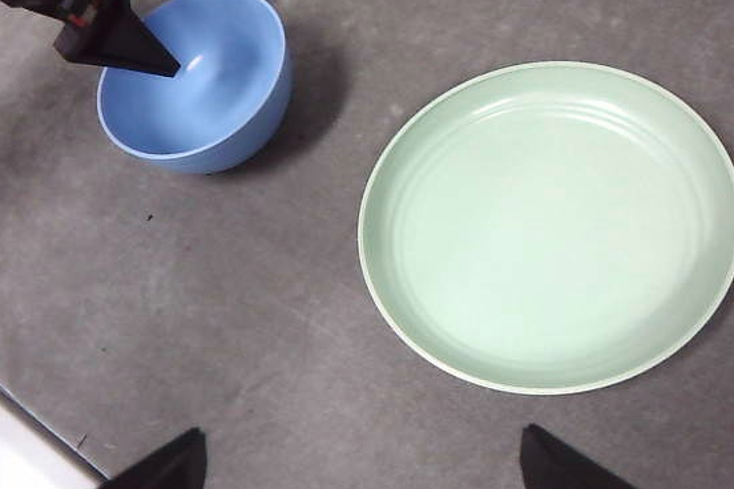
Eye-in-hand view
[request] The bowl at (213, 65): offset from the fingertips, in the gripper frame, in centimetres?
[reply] 11 centimetres left, 7 centimetres up, 37 centimetres forward
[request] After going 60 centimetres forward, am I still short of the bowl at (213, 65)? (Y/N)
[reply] N
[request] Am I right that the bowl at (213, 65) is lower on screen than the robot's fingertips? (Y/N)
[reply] N
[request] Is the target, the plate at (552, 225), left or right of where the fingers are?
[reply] Right
